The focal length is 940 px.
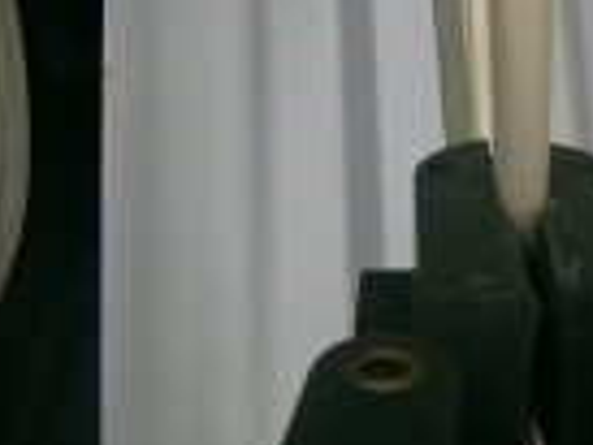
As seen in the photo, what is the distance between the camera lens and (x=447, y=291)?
80 mm

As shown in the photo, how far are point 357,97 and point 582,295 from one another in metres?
0.164

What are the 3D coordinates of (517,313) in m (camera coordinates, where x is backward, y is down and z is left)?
(-0.079, 0.008, -0.019)

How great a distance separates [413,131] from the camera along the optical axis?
23.4 cm

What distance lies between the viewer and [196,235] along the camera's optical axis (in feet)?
0.780

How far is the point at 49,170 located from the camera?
0.307m

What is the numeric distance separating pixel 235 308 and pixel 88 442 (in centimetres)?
8.5

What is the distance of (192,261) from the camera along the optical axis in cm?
23.7

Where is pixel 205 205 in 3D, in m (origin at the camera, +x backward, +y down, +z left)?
(-0.239, -0.005, 0.022)

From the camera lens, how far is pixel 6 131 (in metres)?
0.298

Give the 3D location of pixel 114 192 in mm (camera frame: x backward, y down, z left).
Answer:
(-243, -8, 44)

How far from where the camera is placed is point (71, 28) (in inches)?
12.35

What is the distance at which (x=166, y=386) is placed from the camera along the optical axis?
232 mm

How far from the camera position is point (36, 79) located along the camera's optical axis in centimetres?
31.3

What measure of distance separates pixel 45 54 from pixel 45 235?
6.0cm
